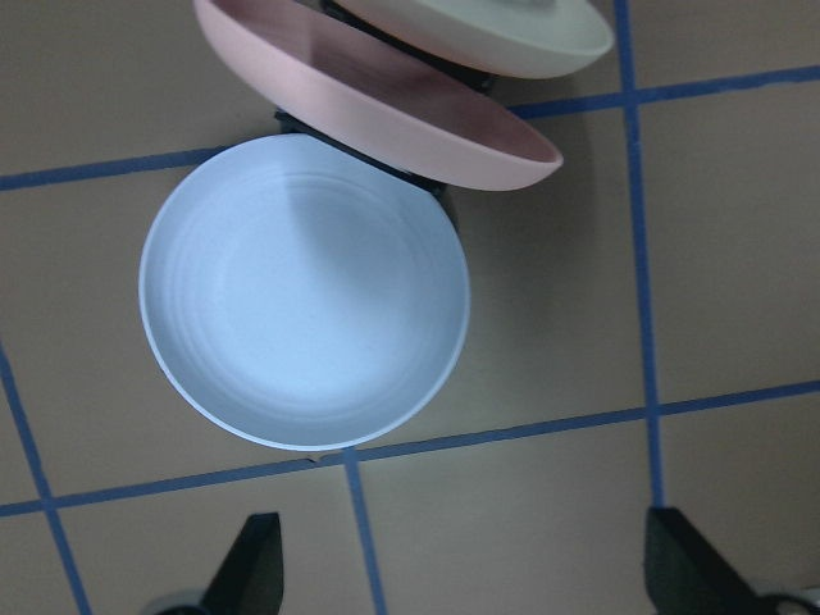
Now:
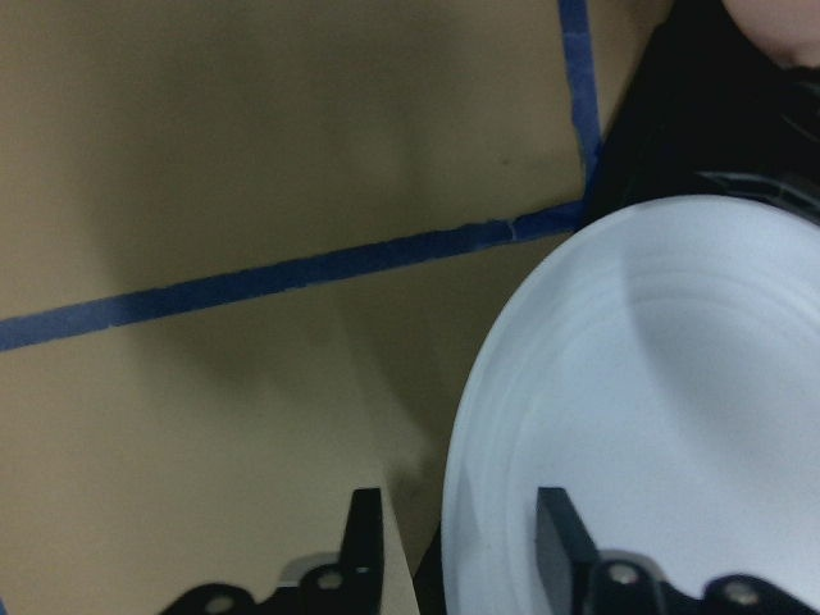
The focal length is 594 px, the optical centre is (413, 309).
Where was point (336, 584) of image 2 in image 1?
on the gripper
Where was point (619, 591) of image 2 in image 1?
on the gripper
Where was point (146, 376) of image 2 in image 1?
[62, 208]
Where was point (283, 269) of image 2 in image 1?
[127, 161]
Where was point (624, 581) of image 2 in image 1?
on the gripper
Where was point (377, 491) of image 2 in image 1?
on the gripper
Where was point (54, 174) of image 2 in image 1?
[24, 109]
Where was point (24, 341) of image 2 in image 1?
[8, 186]
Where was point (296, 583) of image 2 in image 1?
on the gripper
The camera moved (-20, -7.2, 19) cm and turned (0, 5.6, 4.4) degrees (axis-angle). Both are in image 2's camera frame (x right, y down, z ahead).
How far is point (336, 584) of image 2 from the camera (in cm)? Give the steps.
Same point in image 1: it moves with the camera, so can't triangulate
Estimated depth ≈ 11.0 cm
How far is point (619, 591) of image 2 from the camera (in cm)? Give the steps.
Same point in image 1: it moves with the camera, so can't triangulate
Estimated depth ≈ 10.7 cm
